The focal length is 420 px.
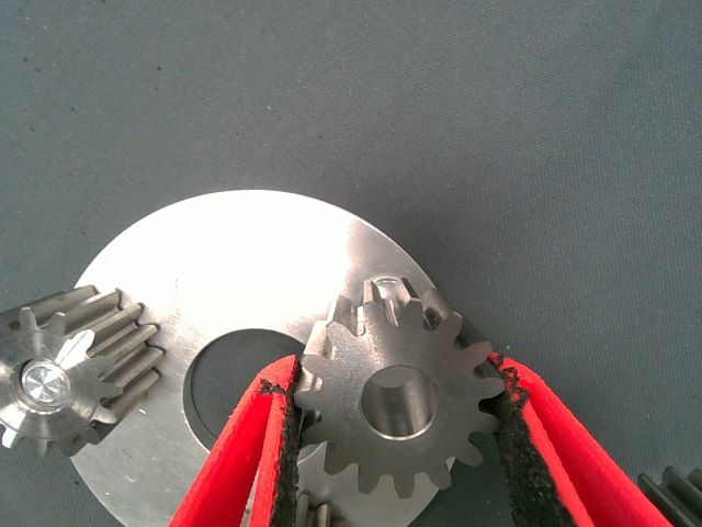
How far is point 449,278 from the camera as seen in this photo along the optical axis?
13.9 cm

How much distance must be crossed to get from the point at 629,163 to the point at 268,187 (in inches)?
4.59

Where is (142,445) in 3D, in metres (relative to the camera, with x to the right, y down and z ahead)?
(-0.073, 0.063, 0.141)

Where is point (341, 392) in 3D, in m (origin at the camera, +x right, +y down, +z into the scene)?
(-0.003, 0.026, 0.081)

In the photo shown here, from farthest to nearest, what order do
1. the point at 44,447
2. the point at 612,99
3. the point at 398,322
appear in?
the point at 612,99, the point at 44,447, the point at 398,322

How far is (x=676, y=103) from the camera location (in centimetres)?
13.3

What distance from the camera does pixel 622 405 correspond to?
0.488 feet

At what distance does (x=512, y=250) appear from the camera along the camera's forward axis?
0.139 metres

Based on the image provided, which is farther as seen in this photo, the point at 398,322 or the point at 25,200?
the point at 25,200

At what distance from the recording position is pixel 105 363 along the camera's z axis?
0.109 meters

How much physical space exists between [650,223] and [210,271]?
0.144 metres

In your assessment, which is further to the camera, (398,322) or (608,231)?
(608,231)

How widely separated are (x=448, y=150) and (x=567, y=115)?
3.9 centimetres

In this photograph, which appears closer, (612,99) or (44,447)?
(44,447)

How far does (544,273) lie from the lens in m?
0.140

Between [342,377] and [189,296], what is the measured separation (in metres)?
0.072

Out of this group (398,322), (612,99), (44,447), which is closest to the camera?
(398,322)

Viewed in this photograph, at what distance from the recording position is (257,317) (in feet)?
0.437

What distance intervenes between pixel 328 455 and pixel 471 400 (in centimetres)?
3.0

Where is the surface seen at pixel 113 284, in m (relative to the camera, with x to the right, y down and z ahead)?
(-0.076, 0.009, 0.130)

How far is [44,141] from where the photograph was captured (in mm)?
130

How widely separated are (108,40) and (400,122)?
0.092 metres

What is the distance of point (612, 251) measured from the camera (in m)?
0.140
